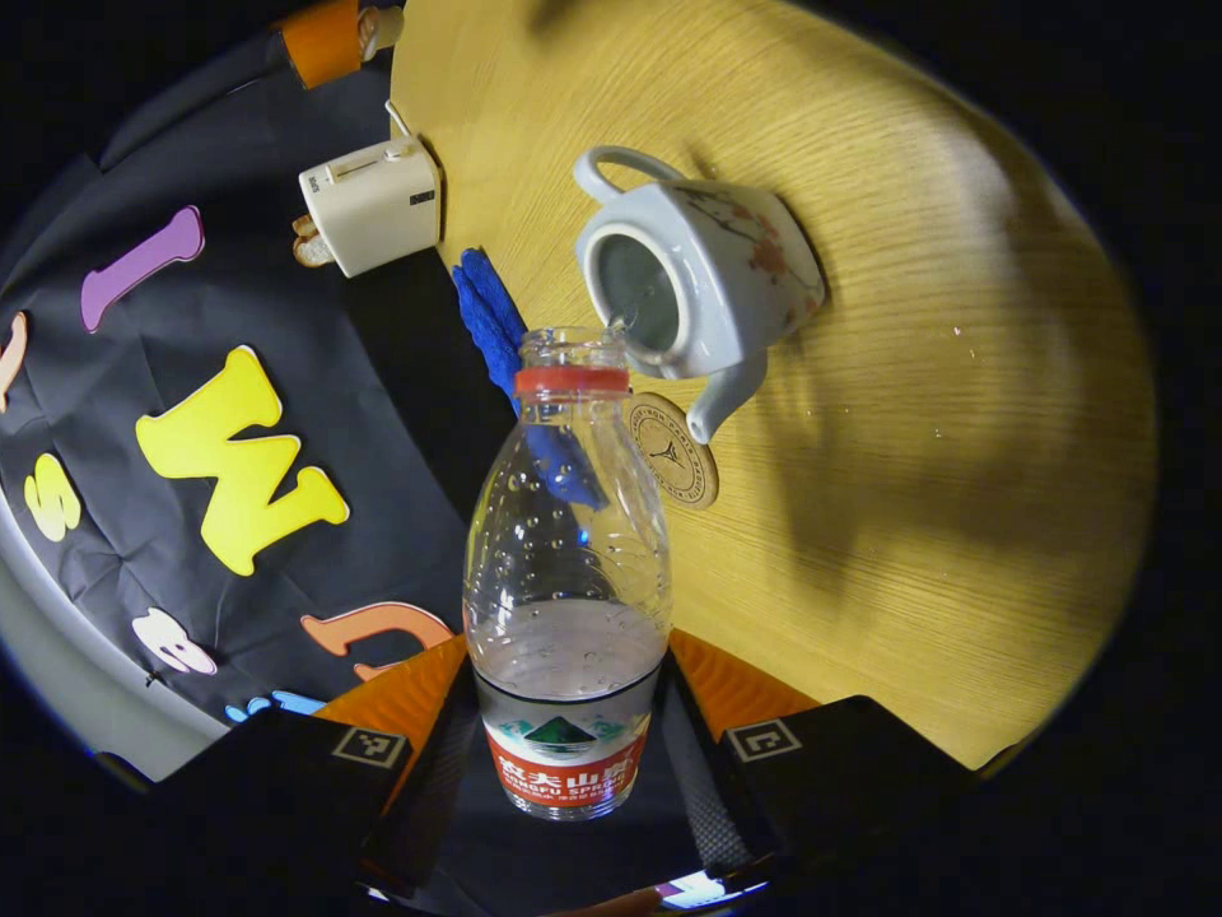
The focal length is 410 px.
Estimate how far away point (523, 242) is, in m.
0.318
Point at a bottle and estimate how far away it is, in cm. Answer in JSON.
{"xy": [569, 543], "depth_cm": 9.1}
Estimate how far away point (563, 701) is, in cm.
8.7
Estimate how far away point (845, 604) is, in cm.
18.8
